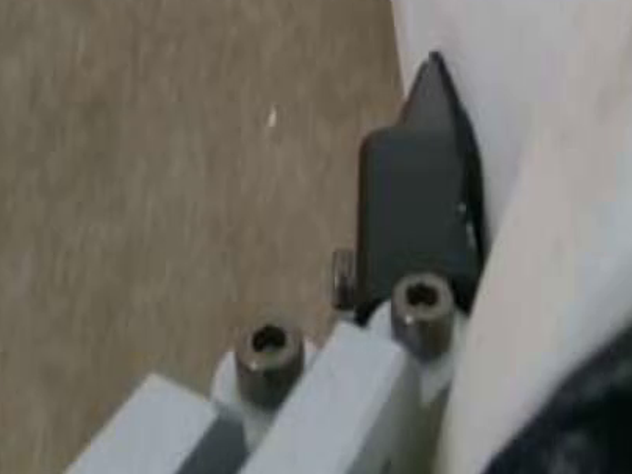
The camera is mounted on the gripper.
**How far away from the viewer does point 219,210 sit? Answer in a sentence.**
In this image, the depth of point 219,210 is roughly 447mm.

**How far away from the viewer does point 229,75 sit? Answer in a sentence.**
In this image, the depth of point 229,75 is roughly 462mm.

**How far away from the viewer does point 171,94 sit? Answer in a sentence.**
In this image, the depth of point 171,94 is roughly 446mm.

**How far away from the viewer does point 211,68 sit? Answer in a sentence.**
In this image, the depth of point 211,68 is roughly 458mm.

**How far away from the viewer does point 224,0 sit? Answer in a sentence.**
In this image, the depth of point 224,0 is roughly 468mm.

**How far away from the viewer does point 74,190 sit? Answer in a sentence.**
In this image, the depth of point 74,190 is roughly 416mm.

